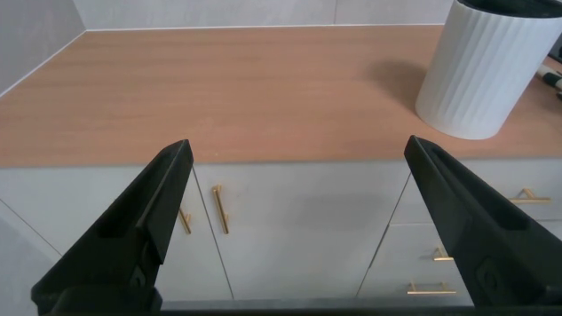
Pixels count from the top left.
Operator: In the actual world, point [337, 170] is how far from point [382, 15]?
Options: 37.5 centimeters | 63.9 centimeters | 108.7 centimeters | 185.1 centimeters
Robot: 63.9 centimeters
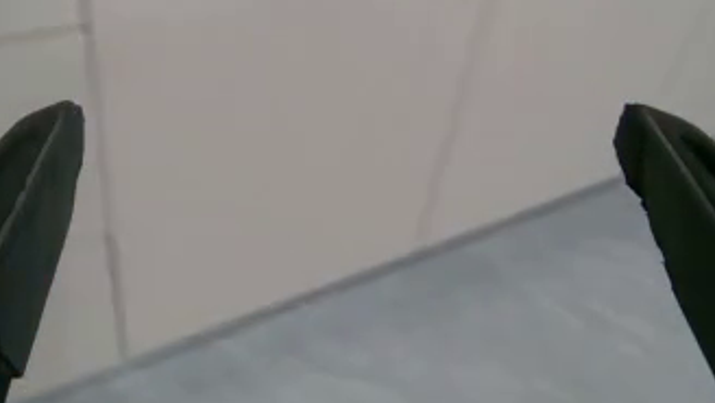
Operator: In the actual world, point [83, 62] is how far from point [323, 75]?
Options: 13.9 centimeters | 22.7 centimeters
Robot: 22.7 centimeters
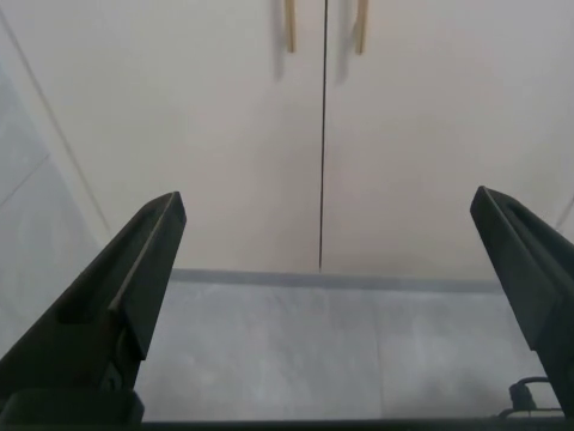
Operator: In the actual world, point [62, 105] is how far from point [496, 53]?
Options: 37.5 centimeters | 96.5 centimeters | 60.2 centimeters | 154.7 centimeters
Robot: 60.2 centimeters
